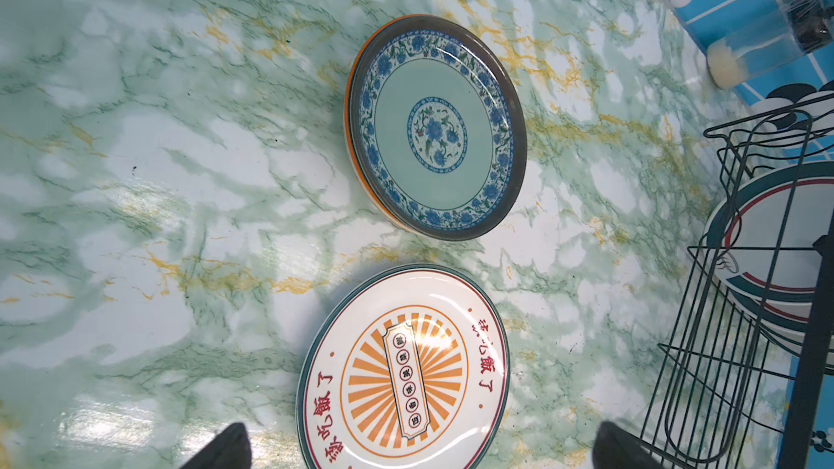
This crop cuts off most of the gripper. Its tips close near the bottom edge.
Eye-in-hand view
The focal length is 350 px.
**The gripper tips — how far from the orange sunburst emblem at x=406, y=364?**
19cm

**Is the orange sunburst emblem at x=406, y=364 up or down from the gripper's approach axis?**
down

